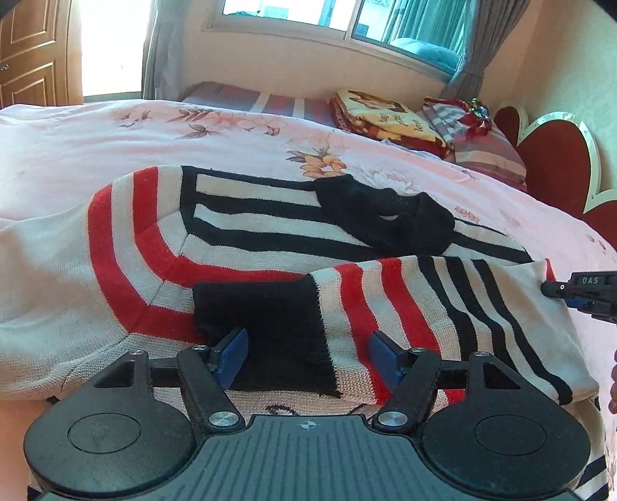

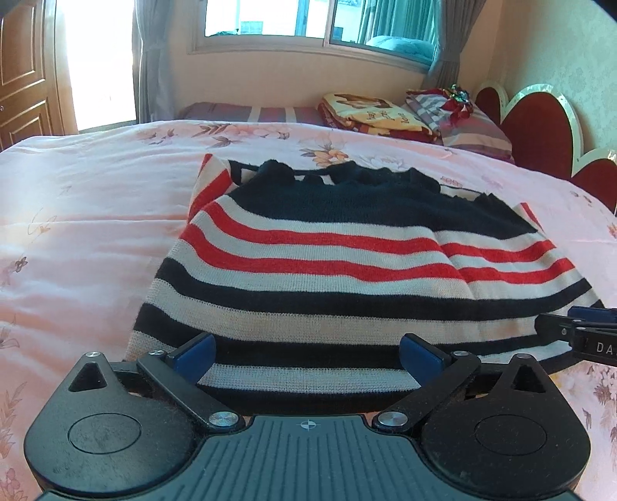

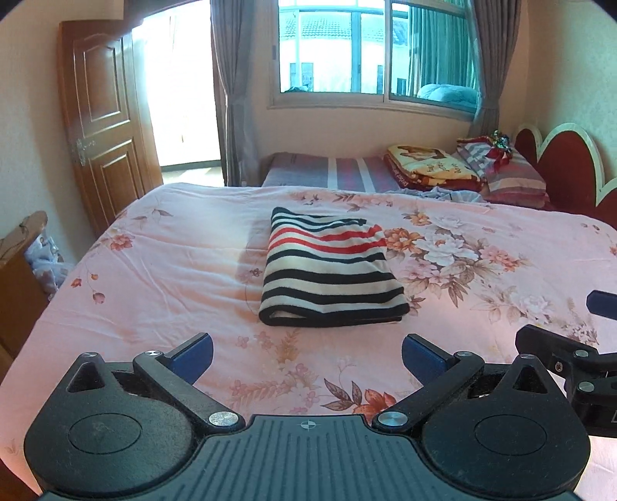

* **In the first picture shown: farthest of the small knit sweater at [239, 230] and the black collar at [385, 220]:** black collar
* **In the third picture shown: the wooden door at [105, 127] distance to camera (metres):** 1.54
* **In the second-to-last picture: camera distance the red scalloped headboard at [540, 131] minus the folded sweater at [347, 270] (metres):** 0.88
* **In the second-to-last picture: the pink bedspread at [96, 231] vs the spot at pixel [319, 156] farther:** spot at pixel [319, 156]
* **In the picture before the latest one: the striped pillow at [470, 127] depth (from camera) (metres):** 1.14
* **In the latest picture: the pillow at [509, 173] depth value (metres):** 1.32
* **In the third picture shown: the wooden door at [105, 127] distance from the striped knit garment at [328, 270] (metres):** 2.15
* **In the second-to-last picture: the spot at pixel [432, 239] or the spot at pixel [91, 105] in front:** spot at pixel [432, 239]
